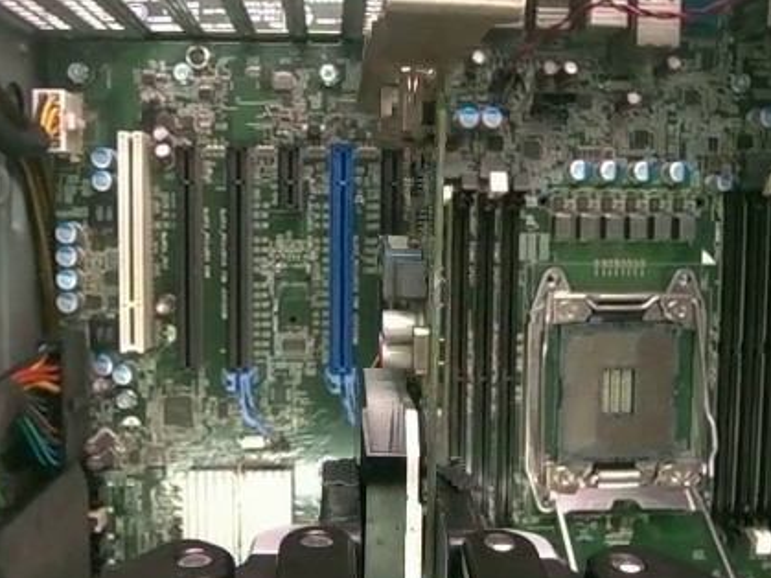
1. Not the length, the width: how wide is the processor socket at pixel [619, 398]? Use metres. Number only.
0.078
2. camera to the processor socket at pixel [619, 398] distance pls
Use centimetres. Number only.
30.4
